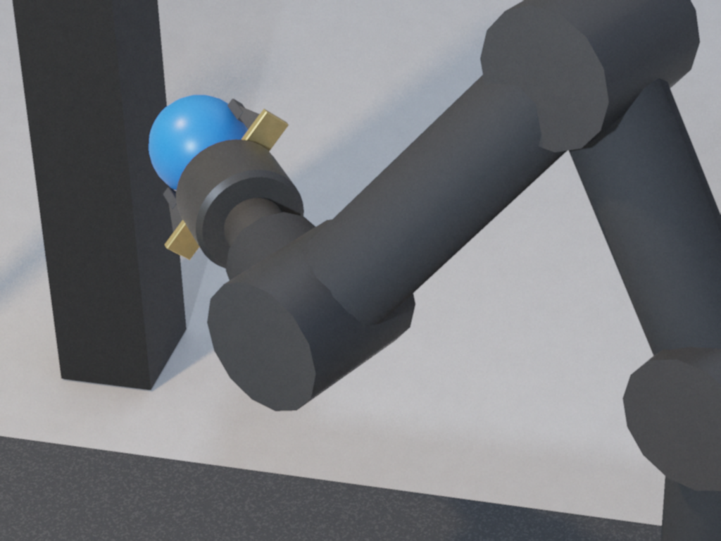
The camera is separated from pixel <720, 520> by 4 ft.
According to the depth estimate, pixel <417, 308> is 10 ft from the camera.
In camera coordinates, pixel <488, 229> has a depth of 10 ft.
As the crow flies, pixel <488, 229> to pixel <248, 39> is 3 ft.
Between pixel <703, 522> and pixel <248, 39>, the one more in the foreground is pixel <703, 522>.
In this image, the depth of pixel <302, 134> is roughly 11 ft.
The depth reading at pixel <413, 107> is 12 ft.
